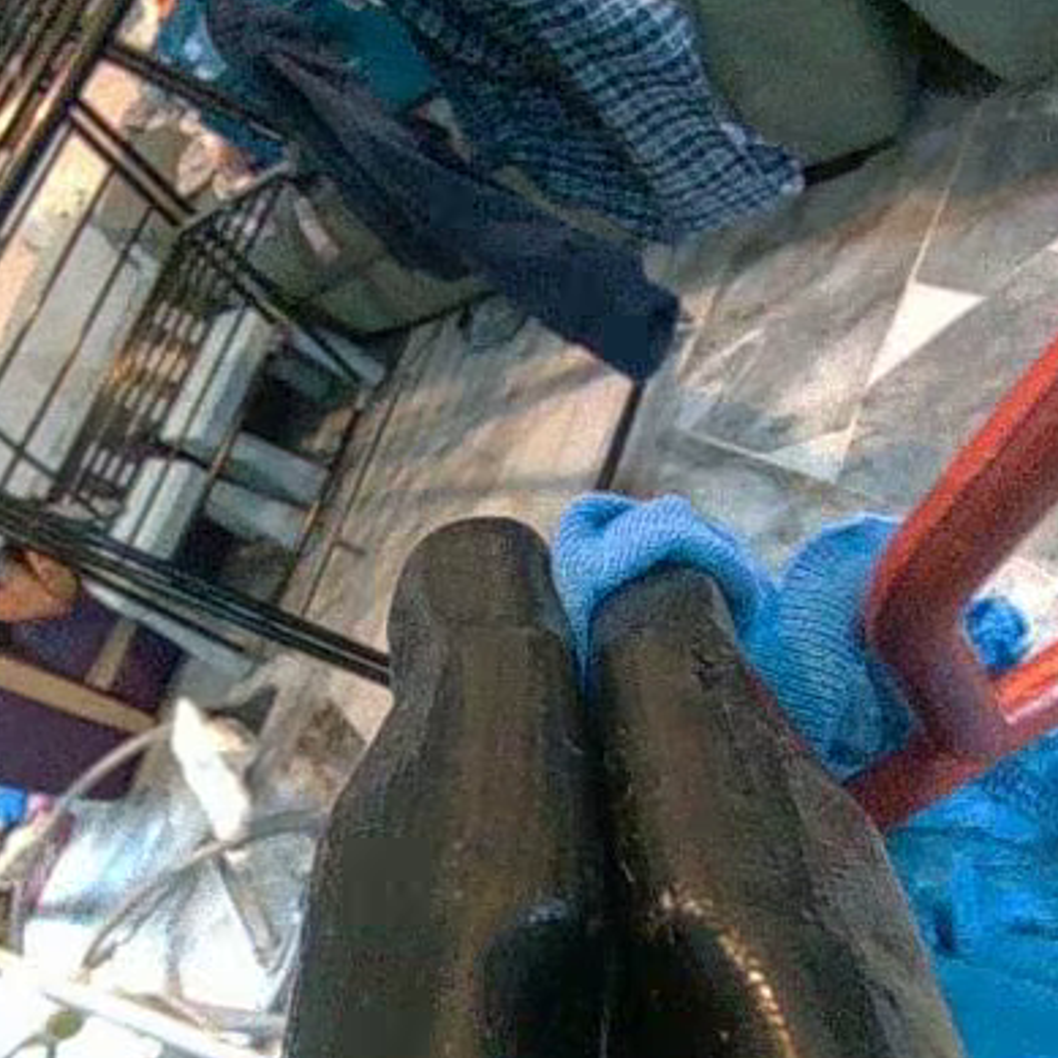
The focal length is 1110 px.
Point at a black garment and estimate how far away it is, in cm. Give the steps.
Location: (373, 159)
Edge pixels: (216, 46), (662, 358)
Apparent size = √((662 - 216)² + (358 - 46)²) = 544 px
True size ≈ 38.2 cm
Depth = focal length × true size / apparent size = 1110 × 38.2 / 544 = 77.9 cm
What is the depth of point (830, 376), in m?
1.212
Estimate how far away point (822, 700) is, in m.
0.101
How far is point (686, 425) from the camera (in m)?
1.352
